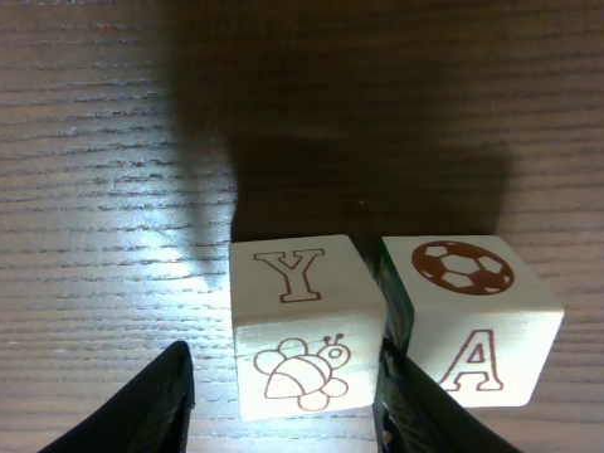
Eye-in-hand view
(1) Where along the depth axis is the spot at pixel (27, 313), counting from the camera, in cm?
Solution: 11.2
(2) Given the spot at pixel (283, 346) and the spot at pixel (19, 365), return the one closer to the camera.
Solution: spot at pixel (283, 346)
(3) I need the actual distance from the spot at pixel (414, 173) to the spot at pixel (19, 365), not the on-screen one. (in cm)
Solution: 13.0
